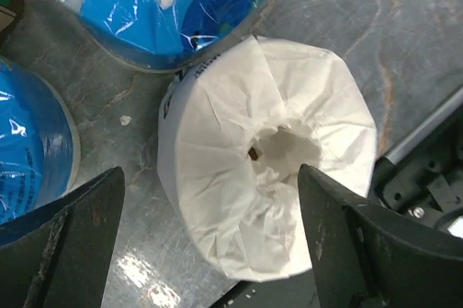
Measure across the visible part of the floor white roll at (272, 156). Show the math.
True size ≈ 10.1 cm
Edge pixels: (176, 210), (366, 104)
Apparent size = sqrt((366 - 176)^2 + (210 - 104)^2) = 218 px
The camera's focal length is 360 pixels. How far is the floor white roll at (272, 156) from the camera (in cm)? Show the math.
Depth = focal length * true size / apparent size = 360 * 10.1 / 218 = 16.7 cm
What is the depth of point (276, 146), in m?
0.182
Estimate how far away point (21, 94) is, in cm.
15.2
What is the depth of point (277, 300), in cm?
28.2
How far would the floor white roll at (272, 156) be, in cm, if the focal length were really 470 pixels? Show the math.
Depth = focal length * true size / apparent size = 470 * 10.1 / 218 = 21.8 cm
